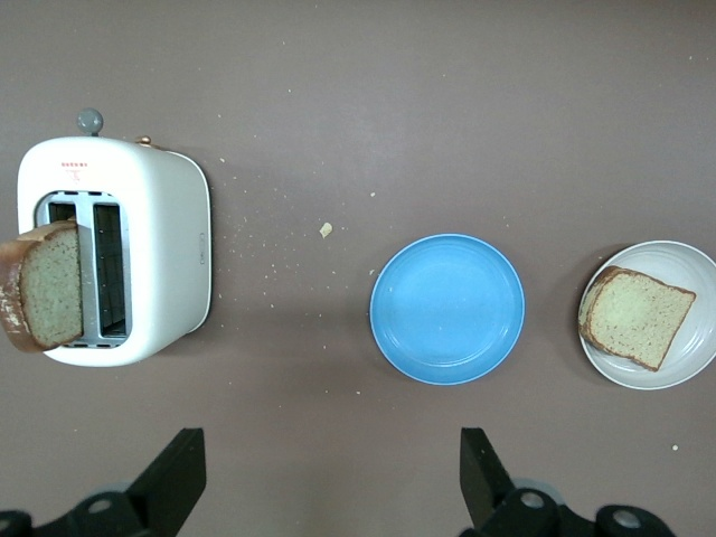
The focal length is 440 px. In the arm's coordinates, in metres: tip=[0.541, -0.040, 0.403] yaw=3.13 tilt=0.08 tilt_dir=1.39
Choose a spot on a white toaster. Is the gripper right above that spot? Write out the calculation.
White toaster: pixel (157, 264)
Where the gripper would land: (358, 268)
Error right in the image ~ -0.191 m
Error up in the image ~ 0.031 m
Image right, in the arm's axes = (cos(yaw), sin(yaw)) = (cos(3.13), sin(3.13)) = (-1.000, 0.012)
Image up, in the arm's axes = (-sin(yaw), cos(yaw)) = (-0.012, -1.000)
Move = error right * image right + error up * image up = -0.191 * (-1.000, 0.012) + 0.031 * (-0.012, -1.000) = (0.191, -0.033) m
Goal = tip + move = (0.541, -0.040) + (0.191, -0.033) = (0.732, -0.073) m
Distance to move = sqrt(0.191**2 + (-0.033)**2) = 0.194 m
Lined up (within 0.02 m)? 0.194 >= 0.02, so no
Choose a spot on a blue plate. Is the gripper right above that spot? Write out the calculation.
Blue plate: pixel (448, 308)
Where the gripper would land: (358, 268)
Error right in the image ~ 0.117 m
Error up in the image ~ -0.054 m
Image right, in the arm's axes = (cos(yaw), sin(yaw)) = (cos(3.13), sin(3.13)) = (-1.000, 0.012)
Image up, in the arm's axes = (-sin(yaw), cos(yaw)) = (-0.012, -1.000)
Move = error right * image right + error up * image up = 0.117 * (-1.000, 0.012) + (-0.054) * (-0.012, -1.000) = (-0.116, 0.055) m
Goal = tip + move = (0.541, -0.040) + (-0.116, 0.055) = (0.425, 0.015) m
Distance to move = sqrt((-0.116)**2 + 0.055**2) = 0.128 m
Lined up (within 0.02 m)? 0.128 >= 0.02, so no
